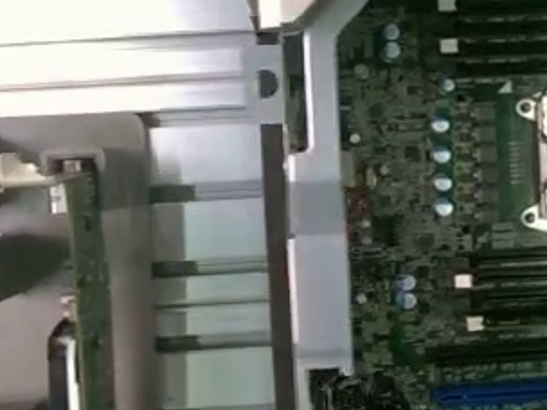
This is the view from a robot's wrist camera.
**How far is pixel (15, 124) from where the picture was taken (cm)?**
37.5 cm

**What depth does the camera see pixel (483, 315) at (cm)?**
35.2 cm

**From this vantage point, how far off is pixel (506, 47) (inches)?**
13.6 in

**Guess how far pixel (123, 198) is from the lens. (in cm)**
37.4 cm

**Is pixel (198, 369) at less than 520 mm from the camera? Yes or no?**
yes

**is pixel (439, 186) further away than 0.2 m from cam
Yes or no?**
yes

